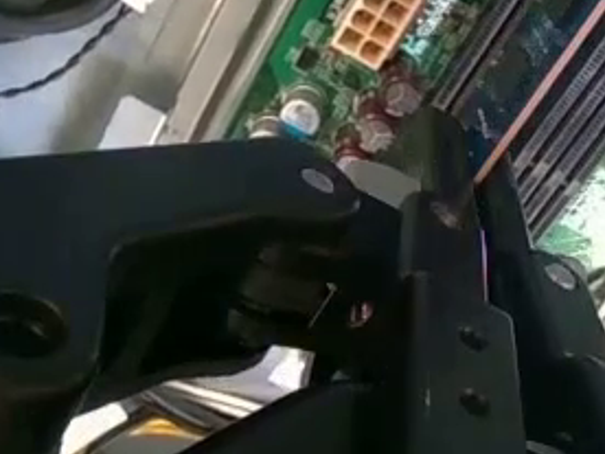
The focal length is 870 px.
1. From the camera's viewpoint, is the point at (288, 33) closer in than the point at (141, 205)? Return JSON.
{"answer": false}
2. Give the depth of the point at (231, 437) relative to the camera. Report lengths in inches. No need to be exact. Return JSON.
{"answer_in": 3}
3. Depth check: which is nearer the camera, the point at (143, 82) or the point at (581, 308)? Return JSON.
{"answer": "point at (581, 308)"}
4. Determine whether the point at (476, 5) is positioned at a distance of less than 10 inches from the camera. Return JSON.
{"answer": true}
5. From this vantage point, how far off is the point at (303, 420) (inches)? No need to be exact. Return JSON.
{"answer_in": 3}
